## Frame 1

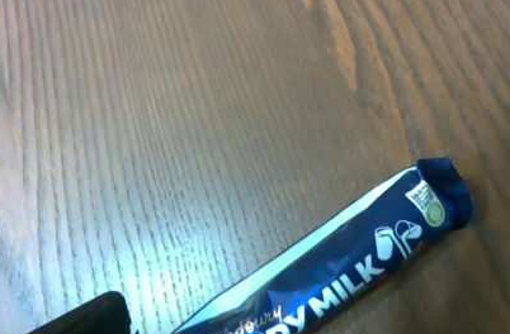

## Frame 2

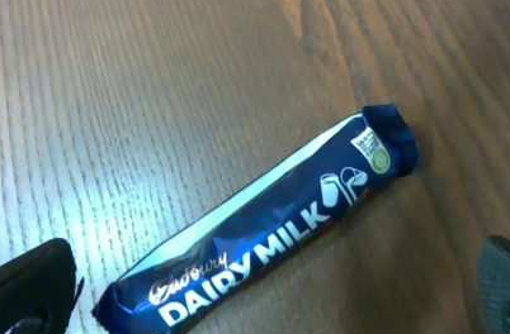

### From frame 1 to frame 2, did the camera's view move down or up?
Down

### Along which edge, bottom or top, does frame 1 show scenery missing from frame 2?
Top

